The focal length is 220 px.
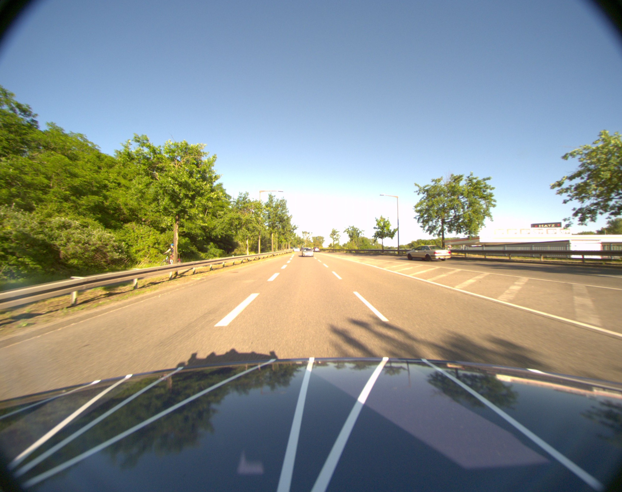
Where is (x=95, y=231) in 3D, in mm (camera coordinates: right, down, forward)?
(-11809, -921, 11916)

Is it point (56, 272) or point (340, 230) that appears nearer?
point (56, 272)

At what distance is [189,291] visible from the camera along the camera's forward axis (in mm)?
8873

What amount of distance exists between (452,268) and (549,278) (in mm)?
4717

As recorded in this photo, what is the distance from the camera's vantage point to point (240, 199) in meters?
21.3

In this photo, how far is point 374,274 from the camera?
1223cm

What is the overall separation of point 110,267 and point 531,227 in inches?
1777

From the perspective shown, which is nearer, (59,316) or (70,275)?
(59,316)

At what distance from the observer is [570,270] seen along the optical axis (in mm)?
11386

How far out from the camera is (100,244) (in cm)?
1144

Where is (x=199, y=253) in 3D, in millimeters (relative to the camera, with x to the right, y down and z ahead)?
(-11993, 546, 23218)

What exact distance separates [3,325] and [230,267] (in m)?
11.6

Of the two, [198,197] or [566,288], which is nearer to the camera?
[566,288]

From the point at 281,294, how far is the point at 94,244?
410 inches

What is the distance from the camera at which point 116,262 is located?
13563 mm

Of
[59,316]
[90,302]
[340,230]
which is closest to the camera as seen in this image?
[59,316]

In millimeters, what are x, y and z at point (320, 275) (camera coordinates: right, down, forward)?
(502, 1536, 12547)

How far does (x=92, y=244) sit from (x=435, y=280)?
1649 cm

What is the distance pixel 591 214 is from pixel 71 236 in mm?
28009

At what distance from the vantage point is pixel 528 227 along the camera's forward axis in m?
29.8

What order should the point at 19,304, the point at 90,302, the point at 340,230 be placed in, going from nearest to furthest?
the point at 19,304, the point at 90,302, the point at 340,230

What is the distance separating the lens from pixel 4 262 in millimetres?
9142

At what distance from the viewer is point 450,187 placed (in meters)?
22.2
